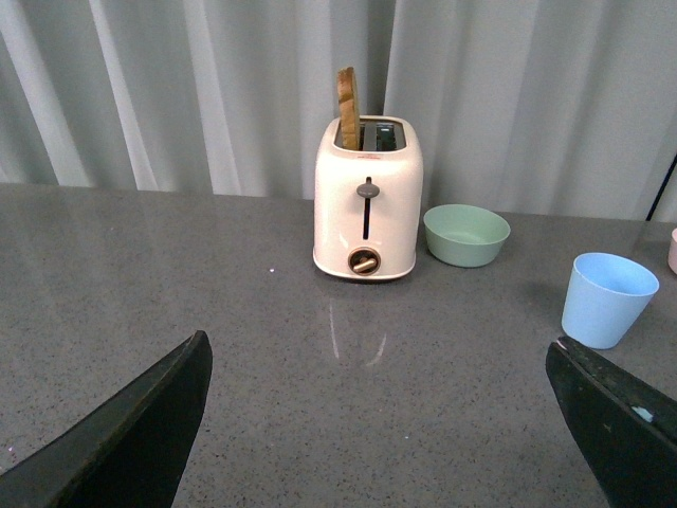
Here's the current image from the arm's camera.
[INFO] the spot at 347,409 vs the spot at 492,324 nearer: The spot at 347,409
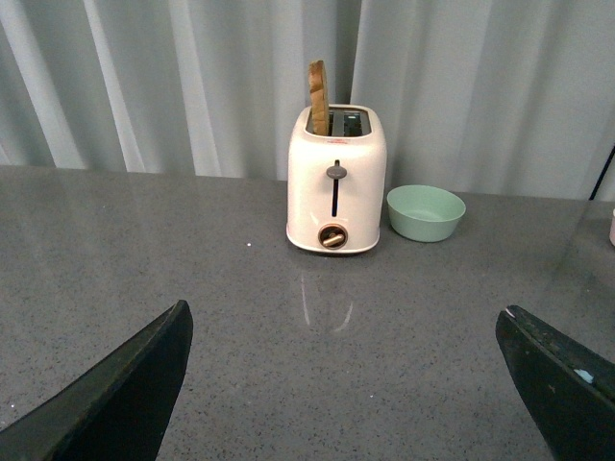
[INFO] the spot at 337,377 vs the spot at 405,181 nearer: The spot at 337,377
